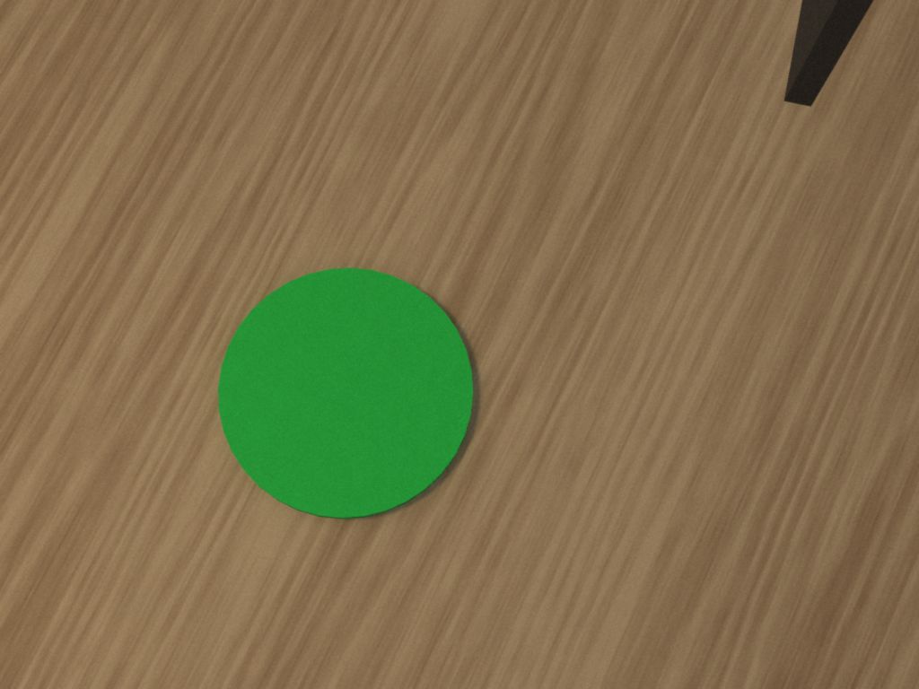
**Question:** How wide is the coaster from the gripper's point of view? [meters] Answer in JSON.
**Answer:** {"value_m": 0.087}

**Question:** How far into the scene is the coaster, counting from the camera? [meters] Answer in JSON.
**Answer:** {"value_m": 0.485}

